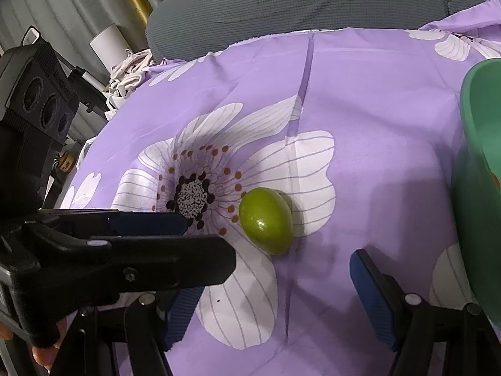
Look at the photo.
> Actual length of the fruit at (265, 216), please. Roughly is fine.
4 centimeters
> Measure the width of the fruit at (265, 216) from the image. Roughly is fine.
3 centimeters
> If you measured straight from the white roll at (113, 57) to the fruit at (265, 216) with a ruler, what would you get? Roughly is fine.
119 centimeters
> So how far away from us is the fruit at (265, 216) in this picture? Roughly is fine.
14 centimeters
